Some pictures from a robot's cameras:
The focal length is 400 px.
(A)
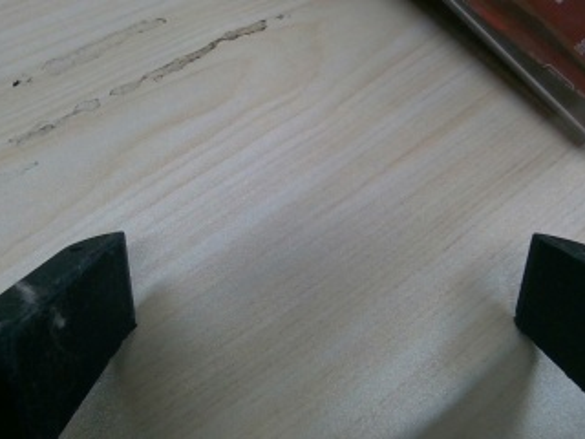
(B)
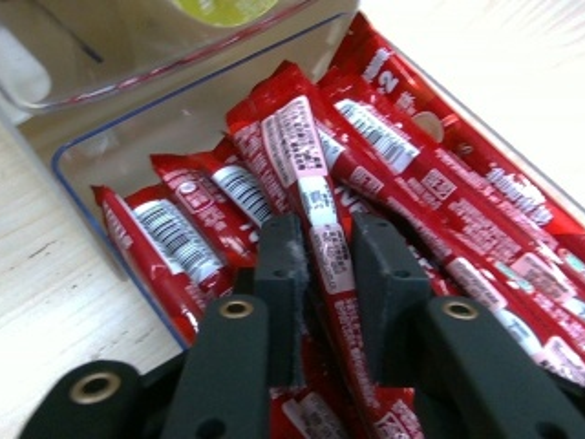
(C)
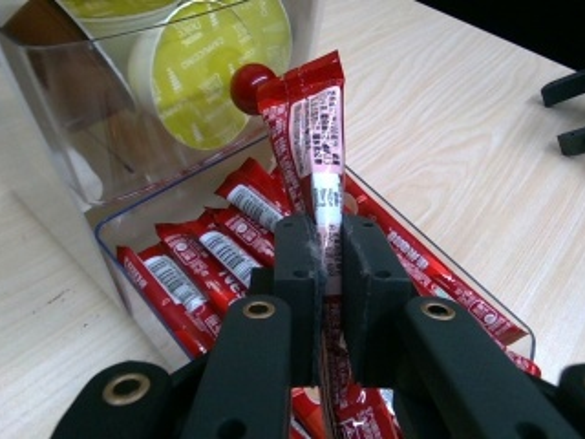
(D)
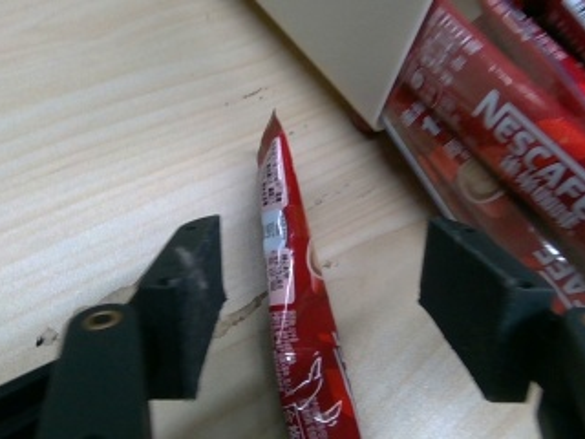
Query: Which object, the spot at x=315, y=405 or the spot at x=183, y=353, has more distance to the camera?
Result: The spot at x=315, y=405
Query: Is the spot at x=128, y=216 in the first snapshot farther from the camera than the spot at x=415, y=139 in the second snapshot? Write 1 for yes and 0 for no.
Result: 0
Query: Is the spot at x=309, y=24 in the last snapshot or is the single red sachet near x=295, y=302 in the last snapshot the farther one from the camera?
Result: The spot at x=309, y=24 in the last snapshot
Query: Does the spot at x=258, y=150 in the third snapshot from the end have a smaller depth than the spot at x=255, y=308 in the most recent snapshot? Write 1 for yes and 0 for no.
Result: 1
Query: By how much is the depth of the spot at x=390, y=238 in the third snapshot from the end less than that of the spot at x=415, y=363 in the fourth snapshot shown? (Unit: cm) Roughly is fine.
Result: 4 cm
